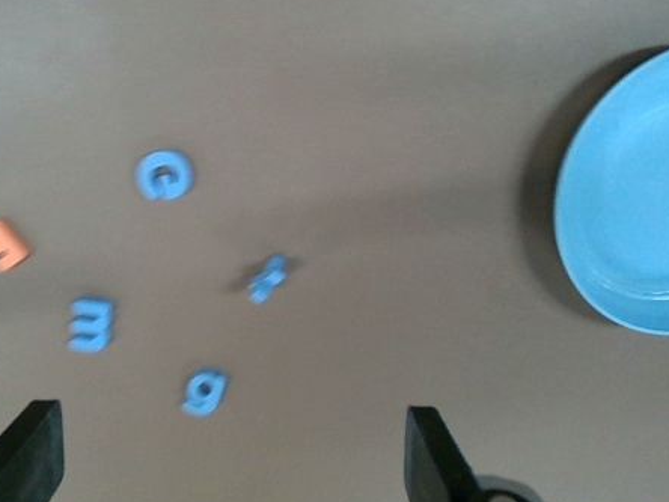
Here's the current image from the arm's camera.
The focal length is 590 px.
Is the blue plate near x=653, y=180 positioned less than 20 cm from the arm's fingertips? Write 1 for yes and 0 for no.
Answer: 0
